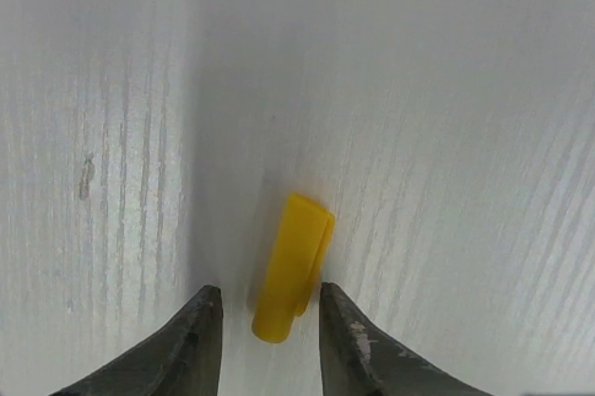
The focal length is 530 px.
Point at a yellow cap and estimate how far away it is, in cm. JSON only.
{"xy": [304, 227], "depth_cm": 13.6}
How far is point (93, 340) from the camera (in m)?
0.155
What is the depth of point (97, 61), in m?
0.127
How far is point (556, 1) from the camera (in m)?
0.126
